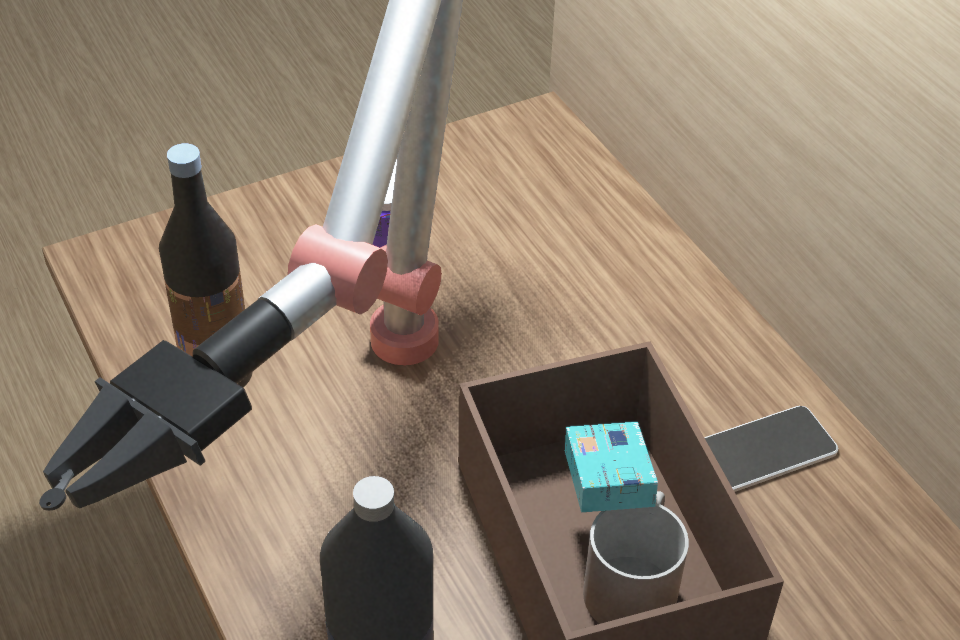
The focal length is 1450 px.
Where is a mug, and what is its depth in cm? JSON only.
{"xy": [635, 554], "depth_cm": 139.9}
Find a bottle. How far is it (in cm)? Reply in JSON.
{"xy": [198, 258], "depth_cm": 140.9}
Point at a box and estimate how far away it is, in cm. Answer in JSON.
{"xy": [610, 467], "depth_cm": 133.2}
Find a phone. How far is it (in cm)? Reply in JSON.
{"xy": [771, 447], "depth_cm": 150.2}
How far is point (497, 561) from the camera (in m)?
1.405
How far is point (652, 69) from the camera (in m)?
1.691
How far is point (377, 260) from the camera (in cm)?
118.5
